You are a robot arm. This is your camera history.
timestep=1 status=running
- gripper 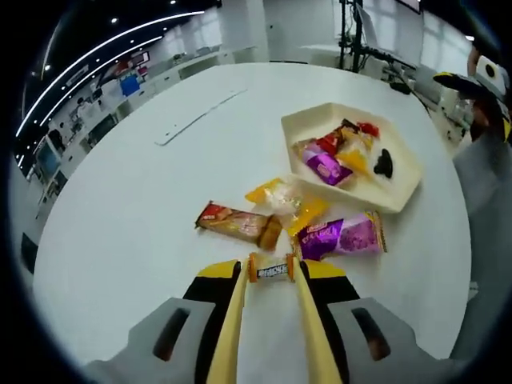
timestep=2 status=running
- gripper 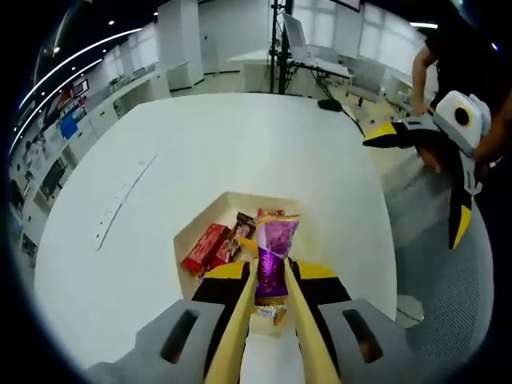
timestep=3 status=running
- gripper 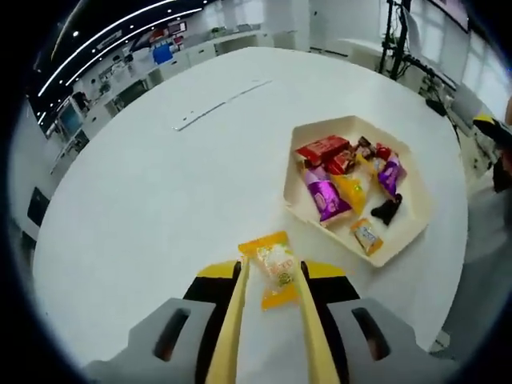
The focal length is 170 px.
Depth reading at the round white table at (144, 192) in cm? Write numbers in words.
Twenty-three centimetres
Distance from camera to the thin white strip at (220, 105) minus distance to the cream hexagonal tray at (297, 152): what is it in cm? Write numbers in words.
Fourteen centimetres
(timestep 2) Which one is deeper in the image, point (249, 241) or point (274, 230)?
Point (249, 241)
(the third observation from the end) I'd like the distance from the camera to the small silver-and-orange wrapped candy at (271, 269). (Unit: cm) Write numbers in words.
Twelve centimetres
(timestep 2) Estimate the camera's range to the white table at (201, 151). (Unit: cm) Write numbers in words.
Thirty-nine centimetres
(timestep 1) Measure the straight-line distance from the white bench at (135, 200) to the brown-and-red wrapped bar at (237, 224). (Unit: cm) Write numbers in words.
Nineteen centimetres
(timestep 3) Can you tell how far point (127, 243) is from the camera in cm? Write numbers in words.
Eighteen centimetres
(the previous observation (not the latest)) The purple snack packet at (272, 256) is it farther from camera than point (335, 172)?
No
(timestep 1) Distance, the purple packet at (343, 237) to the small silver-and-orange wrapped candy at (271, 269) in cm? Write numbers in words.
Seven centimetres
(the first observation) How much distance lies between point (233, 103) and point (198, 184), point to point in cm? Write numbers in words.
Twenty-six centimetres
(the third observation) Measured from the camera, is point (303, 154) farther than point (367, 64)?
No
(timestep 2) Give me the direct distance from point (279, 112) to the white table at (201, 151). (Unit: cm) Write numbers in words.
Twenty-nine centimetres
